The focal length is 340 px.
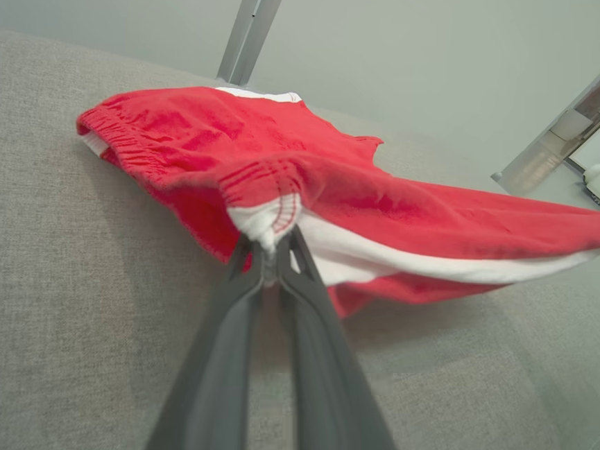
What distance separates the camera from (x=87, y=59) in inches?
11.72

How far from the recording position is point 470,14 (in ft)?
2.836

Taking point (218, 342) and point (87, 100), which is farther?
point (87, 100)

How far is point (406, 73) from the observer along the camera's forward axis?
925mm

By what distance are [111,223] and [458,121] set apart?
120.5cm

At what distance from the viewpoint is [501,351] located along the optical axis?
293mm

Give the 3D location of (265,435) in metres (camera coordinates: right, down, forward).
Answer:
(-0.016, 0.099, 0.159)

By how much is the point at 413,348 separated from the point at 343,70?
0.762 meters

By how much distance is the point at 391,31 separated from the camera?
0.812 metres

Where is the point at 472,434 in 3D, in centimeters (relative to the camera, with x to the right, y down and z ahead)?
(10.8, 13.2, 22.6)

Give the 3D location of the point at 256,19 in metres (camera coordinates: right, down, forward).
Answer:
(-0.087, -0.421, 0.671)

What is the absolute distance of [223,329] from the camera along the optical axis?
0.065 m

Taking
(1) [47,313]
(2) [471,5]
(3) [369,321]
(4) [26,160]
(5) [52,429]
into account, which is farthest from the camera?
(2) [471,5]

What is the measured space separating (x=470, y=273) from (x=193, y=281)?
0.453 feet

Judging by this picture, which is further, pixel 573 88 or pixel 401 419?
pixel 573 88

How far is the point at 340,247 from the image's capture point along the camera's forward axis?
0.122 m

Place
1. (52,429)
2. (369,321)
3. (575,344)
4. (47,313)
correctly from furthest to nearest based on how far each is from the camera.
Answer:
1. (575,344)
2. (369,321)
3. (47,313)
4. (52,429)

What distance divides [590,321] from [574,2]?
1.003 metres

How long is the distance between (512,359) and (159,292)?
286 mm

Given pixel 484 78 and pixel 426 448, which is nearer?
pixel 426 448

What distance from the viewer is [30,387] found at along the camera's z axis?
12.1 cm

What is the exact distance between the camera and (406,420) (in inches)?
8.08
